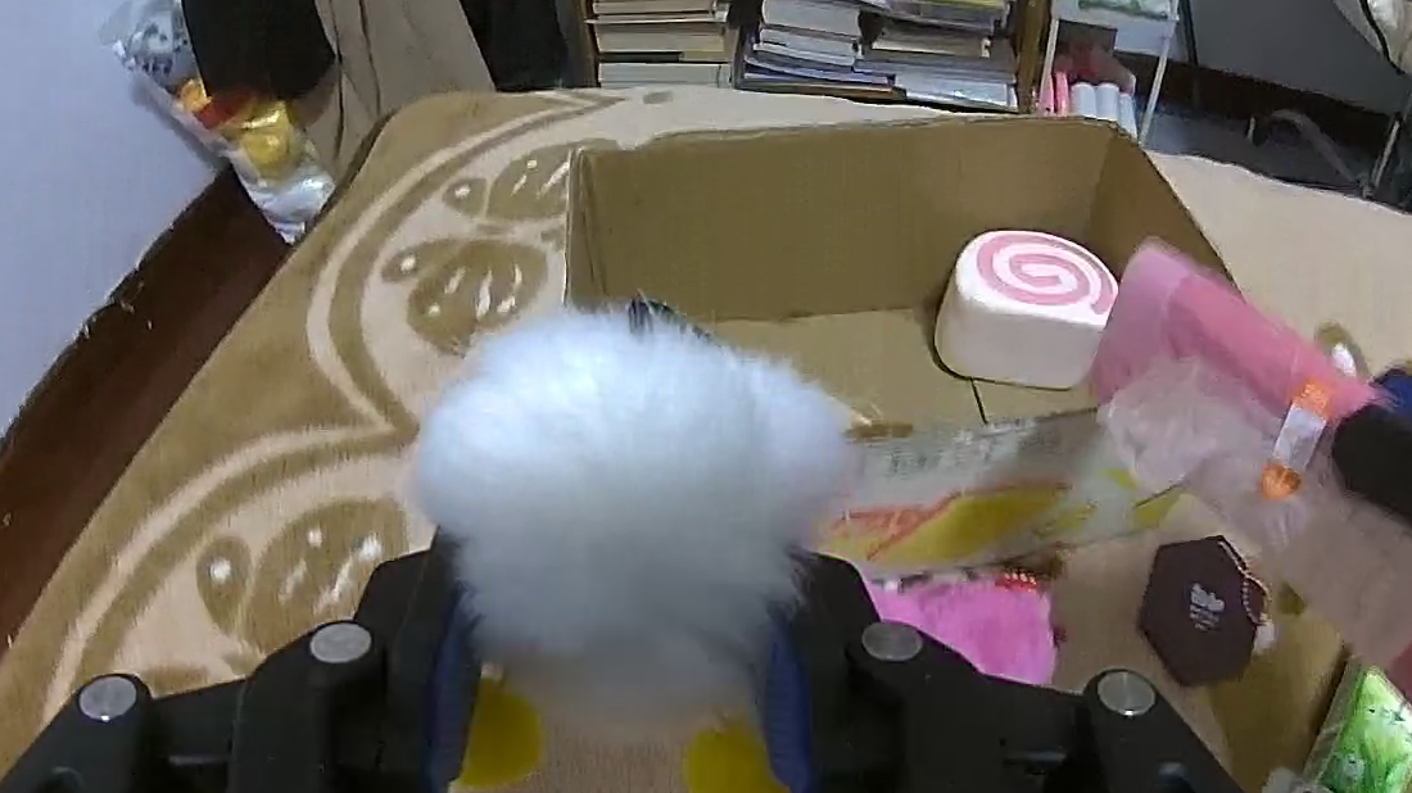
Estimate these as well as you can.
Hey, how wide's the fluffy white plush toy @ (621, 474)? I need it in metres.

0.047 m.

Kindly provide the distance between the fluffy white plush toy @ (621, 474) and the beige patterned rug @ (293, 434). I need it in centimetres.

34.8 cm.

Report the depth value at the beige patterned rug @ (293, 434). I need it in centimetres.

38.2 cm.

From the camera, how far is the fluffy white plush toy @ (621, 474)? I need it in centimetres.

8.1 cm.

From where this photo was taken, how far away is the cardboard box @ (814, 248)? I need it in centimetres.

34.2 cm.

